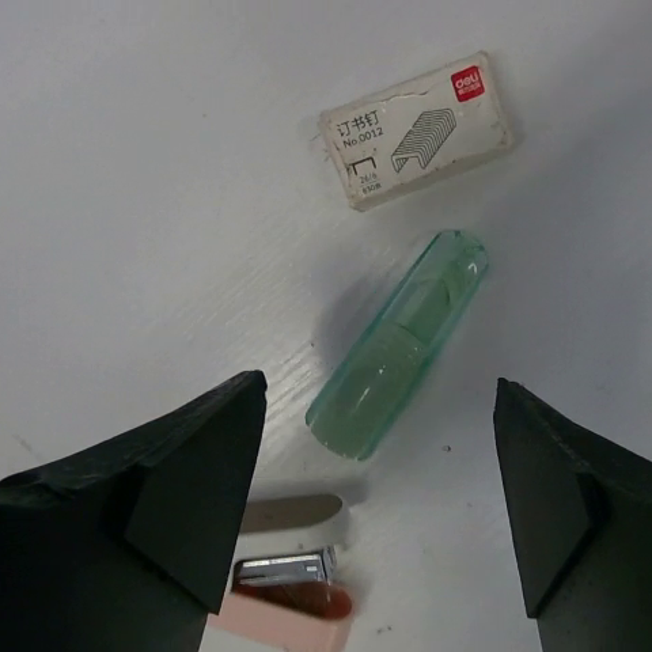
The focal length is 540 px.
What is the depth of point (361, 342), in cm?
17.7
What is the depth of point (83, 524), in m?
0.065
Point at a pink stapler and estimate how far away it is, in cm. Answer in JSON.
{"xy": [298, 599], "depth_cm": 18.4}
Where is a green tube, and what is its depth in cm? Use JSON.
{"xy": [398, 348], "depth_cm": 17.4}
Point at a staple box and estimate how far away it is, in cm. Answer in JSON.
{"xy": [419, 129], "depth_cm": 16.0}
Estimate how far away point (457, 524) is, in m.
0.193
